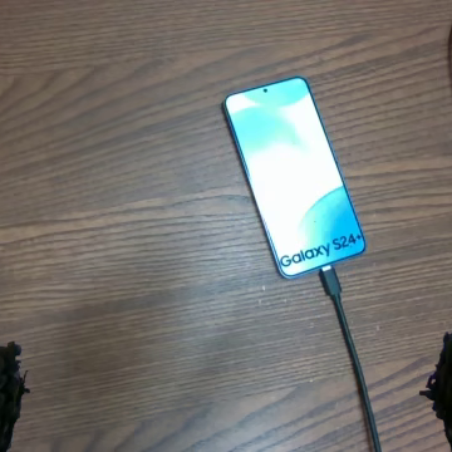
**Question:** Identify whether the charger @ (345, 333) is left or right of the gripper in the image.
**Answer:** The answer is right.

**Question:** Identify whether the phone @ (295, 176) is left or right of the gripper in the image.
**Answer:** The answer is right.

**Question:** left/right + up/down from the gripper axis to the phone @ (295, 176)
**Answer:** To line the gripper up with the phone @ (295, 176) in its own frame, it should move 0.065 meters to the right and 0.037 meters down.

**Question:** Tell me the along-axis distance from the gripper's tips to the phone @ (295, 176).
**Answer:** The phone @ (295, 176): 0.245 meters.

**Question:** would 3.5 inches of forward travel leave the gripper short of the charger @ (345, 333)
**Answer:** yep

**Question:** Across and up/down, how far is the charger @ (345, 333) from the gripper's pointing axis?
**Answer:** The gripper should go 0.103 meters to the right and 0.145 meters down.

